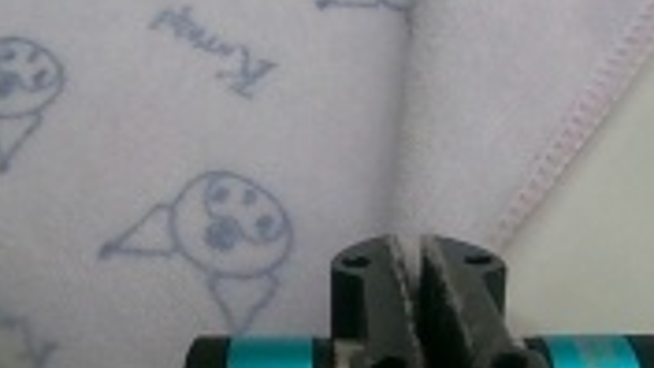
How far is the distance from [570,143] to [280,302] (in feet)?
0.147

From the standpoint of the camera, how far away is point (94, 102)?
0.448 ft

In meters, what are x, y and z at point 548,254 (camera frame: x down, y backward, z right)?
(0.009, -0.099, 0.027)

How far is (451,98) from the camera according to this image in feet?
0.398

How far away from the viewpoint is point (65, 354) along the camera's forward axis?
0.112 m

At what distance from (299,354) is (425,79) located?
0.060 m

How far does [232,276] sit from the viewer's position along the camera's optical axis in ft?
0.364

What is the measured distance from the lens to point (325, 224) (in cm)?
11.4

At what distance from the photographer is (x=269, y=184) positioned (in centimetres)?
12.1

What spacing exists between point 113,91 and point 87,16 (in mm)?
22

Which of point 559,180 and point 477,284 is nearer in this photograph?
point 477,284

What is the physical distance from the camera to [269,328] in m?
0.105

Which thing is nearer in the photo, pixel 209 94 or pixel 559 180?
pixel 559 180

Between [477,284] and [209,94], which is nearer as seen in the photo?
[477,284]

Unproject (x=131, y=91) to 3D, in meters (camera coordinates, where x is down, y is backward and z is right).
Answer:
(-0.015, -0.137, -0.033)

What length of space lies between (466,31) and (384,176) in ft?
0.102

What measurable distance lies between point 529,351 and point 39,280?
0.075 metres

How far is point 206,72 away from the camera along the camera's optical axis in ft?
0.454

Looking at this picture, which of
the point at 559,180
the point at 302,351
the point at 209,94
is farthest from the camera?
the point at 209,94

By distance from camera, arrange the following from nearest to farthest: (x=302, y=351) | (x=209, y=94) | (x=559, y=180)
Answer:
(x=302, y=351)
(x=559, y=180)
(x=209, y=94)

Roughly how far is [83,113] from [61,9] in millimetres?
30

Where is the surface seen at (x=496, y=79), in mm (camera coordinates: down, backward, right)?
(-15, -123, 25)

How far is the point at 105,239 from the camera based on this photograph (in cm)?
11.8
